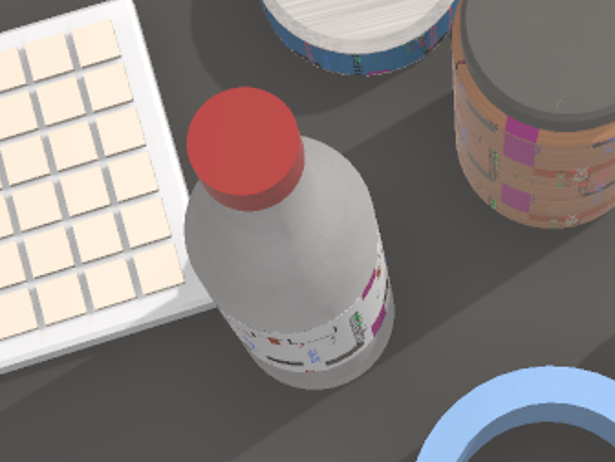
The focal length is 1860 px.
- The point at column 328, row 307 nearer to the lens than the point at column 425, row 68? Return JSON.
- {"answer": true}
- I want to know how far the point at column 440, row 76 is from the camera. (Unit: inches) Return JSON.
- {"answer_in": 29.1}
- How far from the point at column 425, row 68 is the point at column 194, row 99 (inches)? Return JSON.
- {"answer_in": 3.6}
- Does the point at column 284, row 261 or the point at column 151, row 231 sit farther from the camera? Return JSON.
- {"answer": "point at column 151, row 231"}
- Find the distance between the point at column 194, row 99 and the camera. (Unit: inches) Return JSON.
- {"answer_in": 29.4}
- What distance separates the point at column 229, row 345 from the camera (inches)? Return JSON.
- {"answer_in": 28.4}
